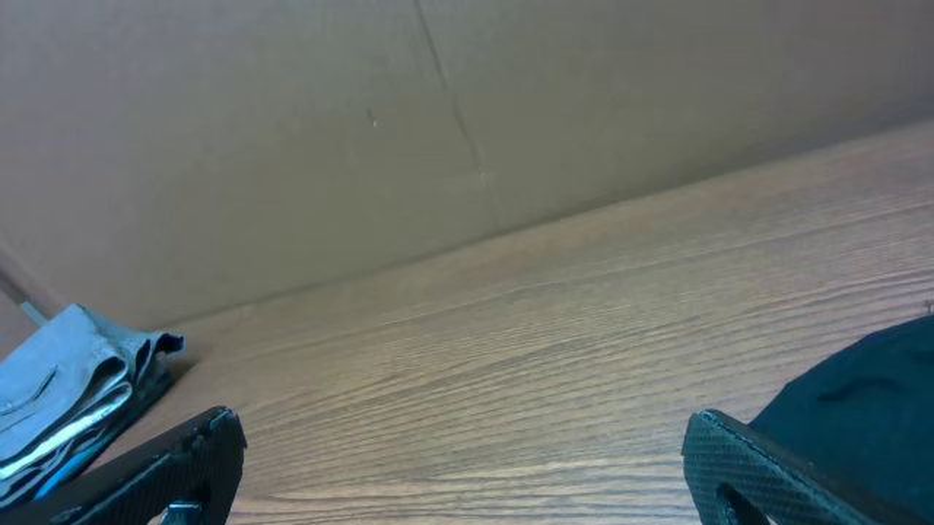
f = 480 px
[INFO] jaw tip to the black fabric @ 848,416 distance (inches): 10
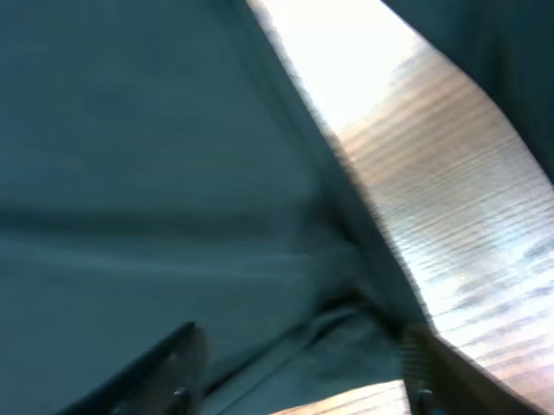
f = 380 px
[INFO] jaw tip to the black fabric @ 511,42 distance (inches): 5
